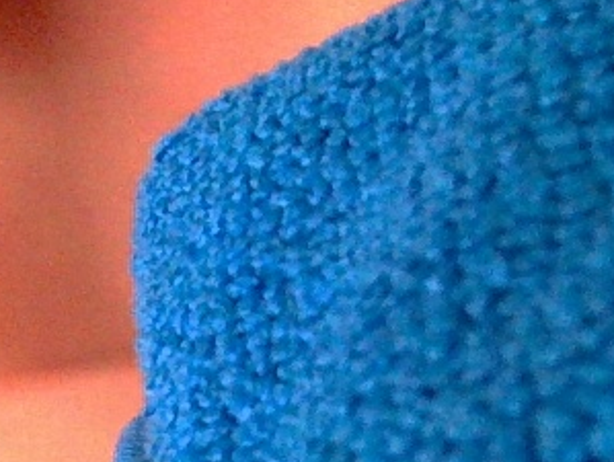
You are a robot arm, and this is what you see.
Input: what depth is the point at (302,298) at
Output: 0.077 meters
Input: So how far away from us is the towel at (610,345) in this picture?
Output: 0.067 meters
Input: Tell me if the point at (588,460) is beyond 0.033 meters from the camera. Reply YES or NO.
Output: YES
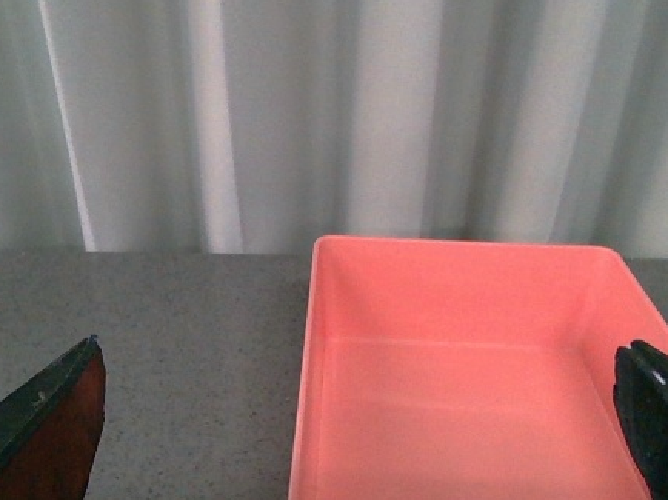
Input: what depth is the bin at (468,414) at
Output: 0.486 meters
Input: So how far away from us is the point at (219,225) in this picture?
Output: 0.666 meters
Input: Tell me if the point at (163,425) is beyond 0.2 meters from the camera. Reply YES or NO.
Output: YES
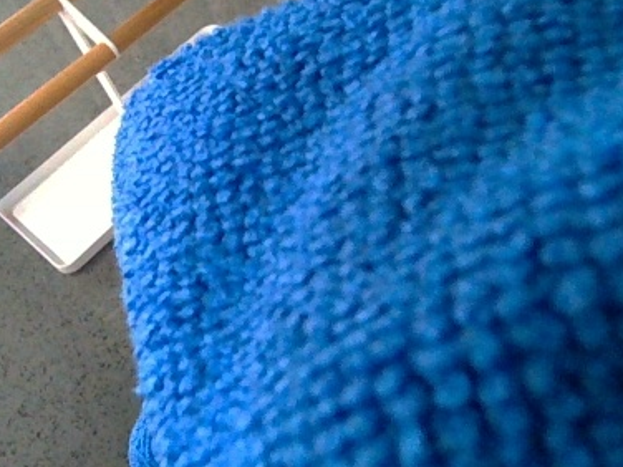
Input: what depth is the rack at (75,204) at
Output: 0.498 meters
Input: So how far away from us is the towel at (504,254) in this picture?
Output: 0.063 meters
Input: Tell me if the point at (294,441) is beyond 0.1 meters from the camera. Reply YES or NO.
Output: NO
